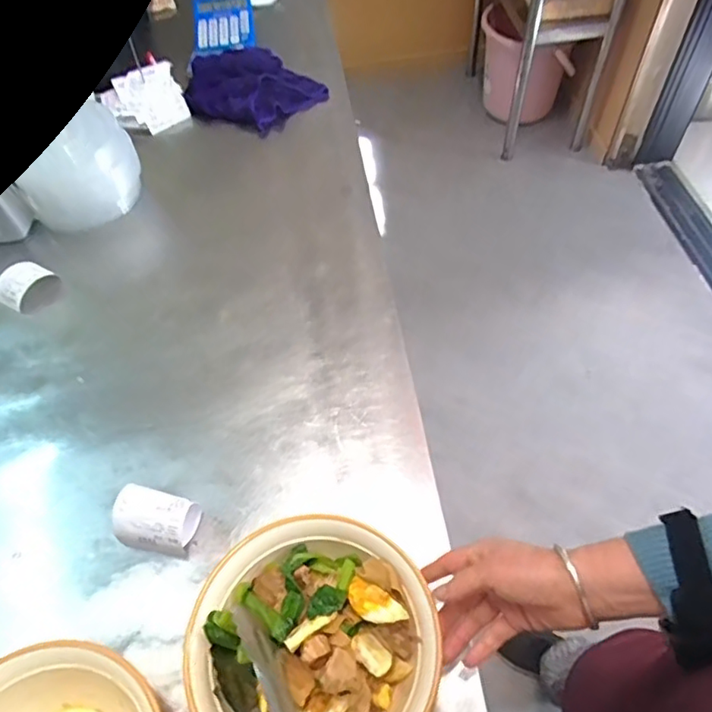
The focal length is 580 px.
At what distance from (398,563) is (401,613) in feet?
0.141

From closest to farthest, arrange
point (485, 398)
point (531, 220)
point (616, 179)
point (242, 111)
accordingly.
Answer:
point (242, 111) < point (485, 398) < point (531, 220) < point (616, 179)

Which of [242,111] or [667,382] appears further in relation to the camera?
[667,382]

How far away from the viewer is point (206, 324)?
780 millimetres

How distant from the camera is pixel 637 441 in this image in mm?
1442

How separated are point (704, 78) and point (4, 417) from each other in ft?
6.986

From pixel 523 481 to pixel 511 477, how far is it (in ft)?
0.095

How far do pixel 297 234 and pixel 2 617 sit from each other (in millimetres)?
582

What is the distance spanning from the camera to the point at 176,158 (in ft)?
3.405

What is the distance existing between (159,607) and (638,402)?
1315 mm

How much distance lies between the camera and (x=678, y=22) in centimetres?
169.6

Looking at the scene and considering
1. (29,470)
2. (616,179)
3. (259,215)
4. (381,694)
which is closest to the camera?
(381,694)

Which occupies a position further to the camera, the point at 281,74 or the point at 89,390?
the point at 281,74

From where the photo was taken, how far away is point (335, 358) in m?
0.746

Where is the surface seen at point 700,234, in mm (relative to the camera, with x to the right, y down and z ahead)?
(1076, -377, 1806)

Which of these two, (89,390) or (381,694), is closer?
(381,694)

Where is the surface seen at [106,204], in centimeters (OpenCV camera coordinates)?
(-39.0, -23.7, 90.5)

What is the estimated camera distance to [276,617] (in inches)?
19.94

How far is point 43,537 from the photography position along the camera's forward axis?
2.097 feet

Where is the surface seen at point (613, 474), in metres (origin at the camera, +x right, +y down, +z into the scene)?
(0.622, 0.285, 1.398)

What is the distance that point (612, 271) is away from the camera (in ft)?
5.640

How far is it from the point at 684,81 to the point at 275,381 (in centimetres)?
176.8

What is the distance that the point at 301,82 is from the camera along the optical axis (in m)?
1.039
